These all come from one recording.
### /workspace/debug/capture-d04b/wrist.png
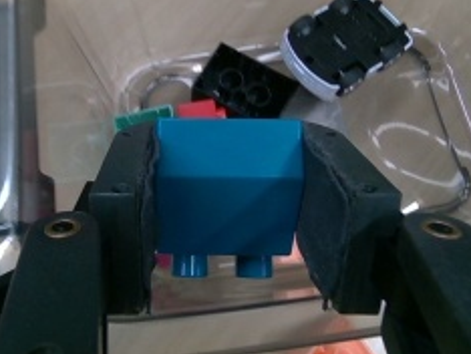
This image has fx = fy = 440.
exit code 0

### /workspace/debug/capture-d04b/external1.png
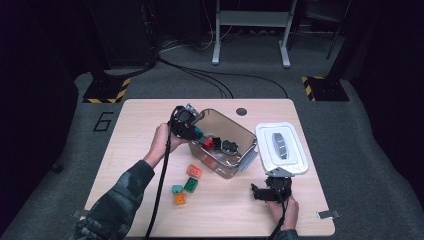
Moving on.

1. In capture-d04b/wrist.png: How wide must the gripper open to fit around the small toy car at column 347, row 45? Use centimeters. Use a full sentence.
Measured across, the small toy car at column 347, row 45 comes to 4.0 centimetres.
